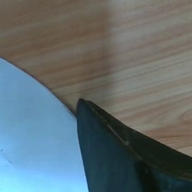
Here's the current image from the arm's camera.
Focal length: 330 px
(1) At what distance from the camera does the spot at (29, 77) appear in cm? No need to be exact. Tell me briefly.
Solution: The depth of the spot at (29, 77) is 14 centimeters.
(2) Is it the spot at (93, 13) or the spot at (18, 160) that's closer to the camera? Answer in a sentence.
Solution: Between the spot at (93, 13) and the spot at (18, 160), the one more in the foreground is the spot at (93, 13).
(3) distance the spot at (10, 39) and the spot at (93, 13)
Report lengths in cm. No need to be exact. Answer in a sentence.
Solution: The actual distance between the spot at (10, 39) and the spot at (93, 13) is close to 4 centimeters.
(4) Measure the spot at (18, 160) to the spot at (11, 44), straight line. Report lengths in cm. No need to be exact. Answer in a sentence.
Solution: The spot at (18, 160) and the spot at (11, 44) sit about 6 centimeters from each other.
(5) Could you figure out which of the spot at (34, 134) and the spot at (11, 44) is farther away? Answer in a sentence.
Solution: Of the spot at (34, 134) and the spot at (11, 44), the more distant from the viewpoint is the spot at (34, 134).
